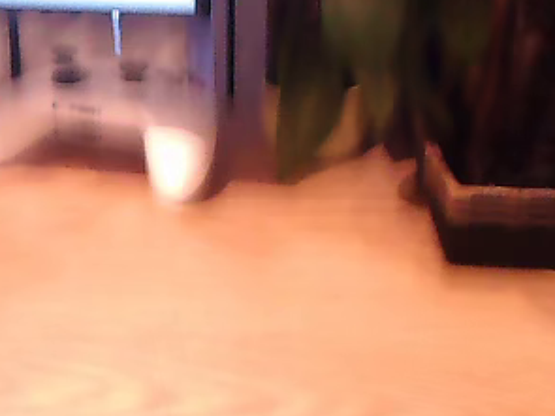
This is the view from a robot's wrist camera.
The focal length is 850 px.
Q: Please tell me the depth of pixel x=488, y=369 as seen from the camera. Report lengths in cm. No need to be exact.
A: It's roughly 35 cm from the lens.
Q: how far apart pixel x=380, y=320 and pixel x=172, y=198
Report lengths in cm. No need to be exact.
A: They're about 15 cm apart.
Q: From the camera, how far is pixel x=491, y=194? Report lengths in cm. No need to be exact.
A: Looks like 39 cm.
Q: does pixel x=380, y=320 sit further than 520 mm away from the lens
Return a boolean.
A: false
